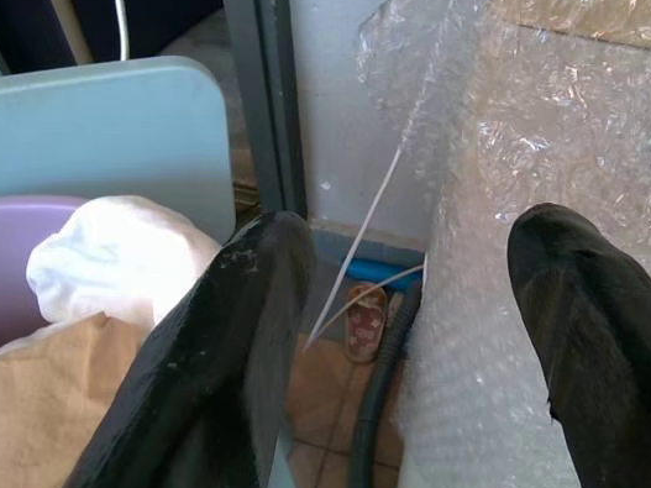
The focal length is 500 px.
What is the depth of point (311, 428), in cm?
84.9
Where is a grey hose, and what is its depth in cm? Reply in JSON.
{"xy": [378, 407], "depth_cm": 85.1}
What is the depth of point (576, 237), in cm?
8.5
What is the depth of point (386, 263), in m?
0.98
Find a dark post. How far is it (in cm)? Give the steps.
Location: (261, 61)
Edge pixels: (235, 67), (293, 60)
Size in the image = sqrt((293 - 235)^2 + (67 - 60)^2) = 58 px
Actual size: about 9.2 cm
Distance from the camera = focal length * actual size / size in the image = 500 * 9.2 / 58 = 79.3 cm
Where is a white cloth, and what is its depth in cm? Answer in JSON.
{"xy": [119, 260], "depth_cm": 32.6}
